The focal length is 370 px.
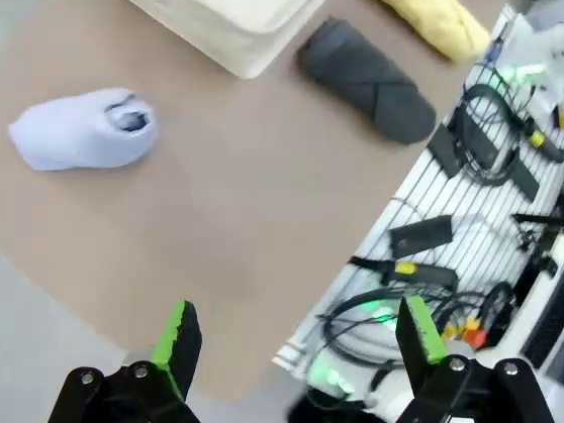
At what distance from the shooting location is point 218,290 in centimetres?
48.0

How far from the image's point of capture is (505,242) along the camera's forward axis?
2.535ft

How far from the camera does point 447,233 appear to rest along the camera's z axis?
2.329ft

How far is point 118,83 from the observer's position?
42.3cm

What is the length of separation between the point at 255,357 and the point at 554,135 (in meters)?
0.931

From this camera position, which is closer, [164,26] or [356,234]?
[164,26]

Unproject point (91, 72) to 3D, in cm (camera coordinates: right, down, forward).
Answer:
(-25.1, -18.3, 41.2)

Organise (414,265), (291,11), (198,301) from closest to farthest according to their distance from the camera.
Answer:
(291,11) < (198,301) < (414,265)

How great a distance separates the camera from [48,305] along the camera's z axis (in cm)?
117.8

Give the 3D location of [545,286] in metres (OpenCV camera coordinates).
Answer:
(0.671, 0.193, 0.750)

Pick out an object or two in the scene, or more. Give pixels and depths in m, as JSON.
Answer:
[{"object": "lavender cone", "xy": [86, 129], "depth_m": 0.274}]

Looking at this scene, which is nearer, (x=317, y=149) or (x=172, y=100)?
(x=172, y=100)

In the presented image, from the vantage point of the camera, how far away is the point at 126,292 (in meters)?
0.451

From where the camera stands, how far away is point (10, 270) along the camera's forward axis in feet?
3.704

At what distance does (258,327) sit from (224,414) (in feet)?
3.534

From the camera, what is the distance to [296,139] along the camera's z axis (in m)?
0.487

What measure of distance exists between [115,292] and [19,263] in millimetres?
149

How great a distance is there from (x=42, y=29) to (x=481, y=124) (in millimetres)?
855
